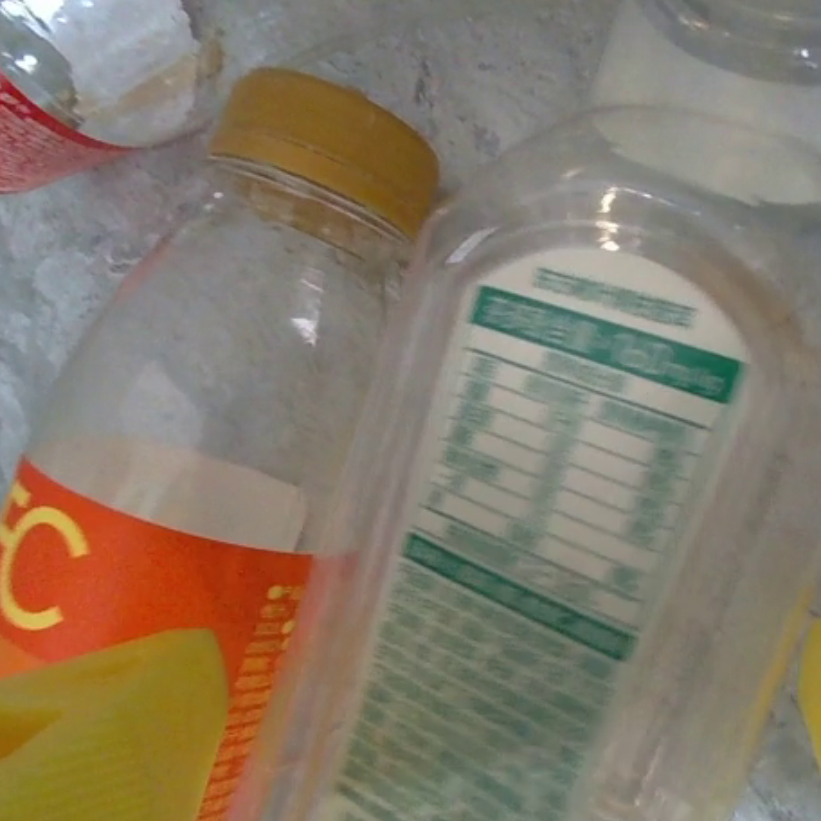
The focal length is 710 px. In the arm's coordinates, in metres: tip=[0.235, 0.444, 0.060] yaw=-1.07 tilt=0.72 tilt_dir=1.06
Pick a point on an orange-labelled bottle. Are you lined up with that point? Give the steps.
Orange-labelled bottle: at (141, 553)
Going straight down, the gripper lands at: (512, 659)
Offset right in the picture ≈ -0.046 m
Offset up in the picture ≈ 0.015 m
Picture right, in the arm's axes = (cos(yaw), sin(yaw)) = (cos(-1.07), sin(-1.07)) = (0.480, -0.877)
Picture up, in the arm's axes = (-sin(yaw), cos(yaw)) = (0.877, 0.480)
Move = offset right × picture right + offset up × picture up = -0.046 × (0.480, -0.877) + 0.015 × (0.877, 0.480) = (-0.009, 0.048) m
Target = tip + move = (0.235, 0.444) + (-0.009, 0.048) = (0.226, 0.492) m
Distance to move = √((-0.009)² + 0.048²) = 0.049 m
Lined up (within 0.02 m)? 0.049 ≥ 0.02, so no
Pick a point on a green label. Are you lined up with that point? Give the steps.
Green label: at (611, 503)
Going straight down, the gripper lands at: (512, 659)
Offset right in the picture ≈ 0.021 m
Offset up in the picture ≈ 0.020 m
Picture right, in the arm's axes = (cos(yaw), sin(yaw)) = (cos(-1.07), sin(-1.07)) = (0.480, -0.877)
Picture up, in the arm's axes = (-sin(yaw), cos(yaw)) = (0.877, 0.480)
Move = offset right × picture right + offset up × picture up = 0.021 × (0.480, -0.877) + 0.020 × (0.877, 0.480) = (0.028, -0.009) m
Target = tip + move = (0.235, 0.444) + (0.028, -0.009) = (0.263, 0.435) m
Distance to move = √(0.028² + (-0.009)²) = 0.029 m
Lined up (within 0.02 m)? 0.029 ≥ 0.02, so no
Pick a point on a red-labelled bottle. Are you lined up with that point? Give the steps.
Red-labelled bottle: at (36, 71)
Going straight down, the gripper lands at: (512, 659)
Offset right in the picture ≈ -0.094 m
Offset up in the picture ≈ 0.106 m
Picture right, in the arm's axes = (cos(yaw), sin(yaw)) = (cos(-1.07), sin(-1.07)) = (0.480, -0.877)
Picture up, in the arm's axes = (-sin(yaw), cos(yaw)) = (0.877, 0.480)
Move = offset right × picture right + offset up × picture up = -0.094 × (0.480, -0.877) + 0.106 × (0.877, 0.480) = (0.048, 0.133) m
Target = tip + move = (0.235, 0.444) + (0.048, 0.133) = (0.283, 0.577) m
Distance to move = √(0.048² + 0.133²) = 0.141 m
Lined up (within 0.02 m)? 0.141 ≥ 0.02, so no
